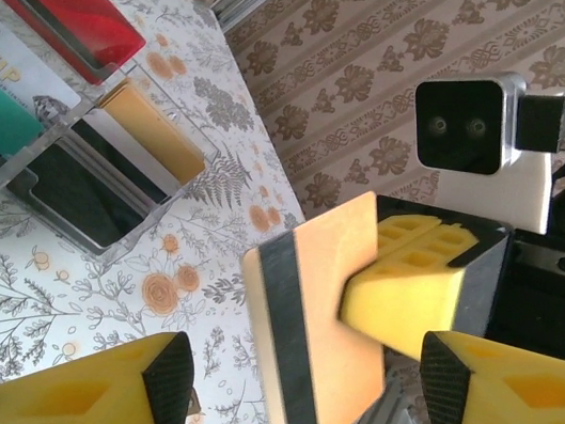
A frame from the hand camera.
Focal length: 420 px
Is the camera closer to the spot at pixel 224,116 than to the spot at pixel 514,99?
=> No.
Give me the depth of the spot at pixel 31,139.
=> 0.30 meters.
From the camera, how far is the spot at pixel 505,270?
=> 0.17 meters.
